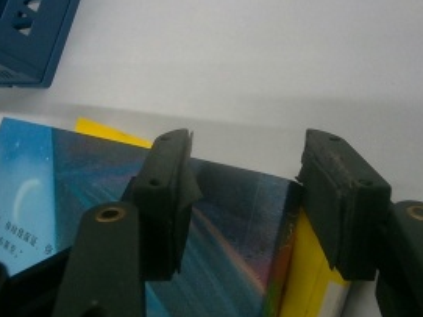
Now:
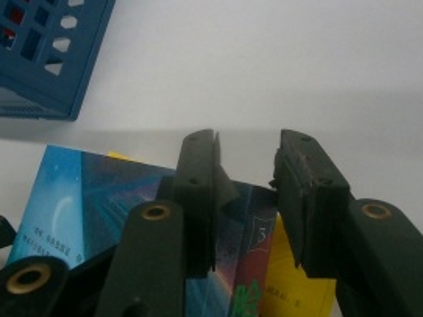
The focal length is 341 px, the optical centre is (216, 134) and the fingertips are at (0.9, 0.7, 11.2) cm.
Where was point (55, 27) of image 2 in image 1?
out of view
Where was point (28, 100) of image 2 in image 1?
out of view
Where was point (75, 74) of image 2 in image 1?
[49, 35]
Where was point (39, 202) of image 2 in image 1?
out of view
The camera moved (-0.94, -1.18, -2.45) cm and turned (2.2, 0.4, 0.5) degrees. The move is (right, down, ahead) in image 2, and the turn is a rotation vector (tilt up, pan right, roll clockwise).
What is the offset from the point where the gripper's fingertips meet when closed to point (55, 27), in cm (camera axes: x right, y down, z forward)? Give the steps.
Same point in image 1: out of view, so can't triangulate
Depth by eye ≈ 23.9 cm
Right of the camera ≈ -11.4 cm
Down from the camera ≈ -7.6 cm
From the fingertips = (right, down, depth) − fingertips = (-11.4, -7.6, 23.9) − (0.9, 0.7, 11.2) = (-12.3, -8.3, 12.7) cm
Between the fingers? no
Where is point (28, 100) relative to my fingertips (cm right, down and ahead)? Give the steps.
Same point in image 1: out of view, so can't triangulate
Depth by eye ≈ 23.0 cm
Right of the camera = (x − centre x) × depth ÷ focal length = (28 − 216) × 23.0 ÷ 341 = -12.7 cm
Down from the camera = (y − centre y) × depth ÷ focal length = (100 − 134) × 23.0 ÷ 341 = -2.3 cm
From the fingertips = (right, down, depth) − fingertips = (-12.7, -2.3, 23.0) − (0.9, 0.7, 11.2) = (-13.6, -3.0, 11.8) cm
Between the fingers? no
